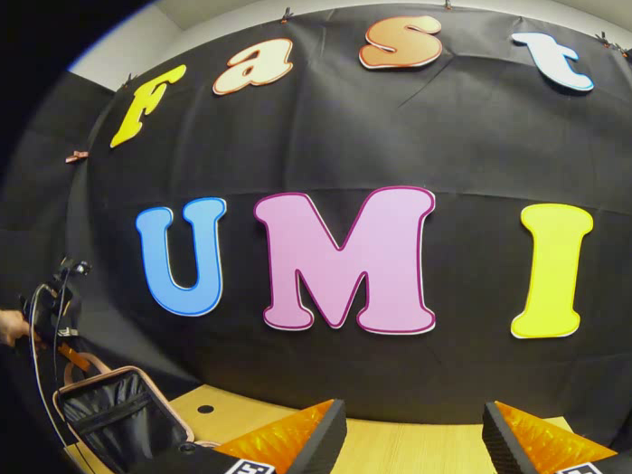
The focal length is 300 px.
- point (507,194) depth estimate: 45 cm
- depth reading for point (580,355): 37 cm
- distance from camera to point (287,357): 60 cm
- point (520,197) z distance from camera: 44 cm
- estimated depth of point (545,409): 39 cm
- point (478,175) depth value: 47 cm
- point (501,156) distance from lens: 46 cm
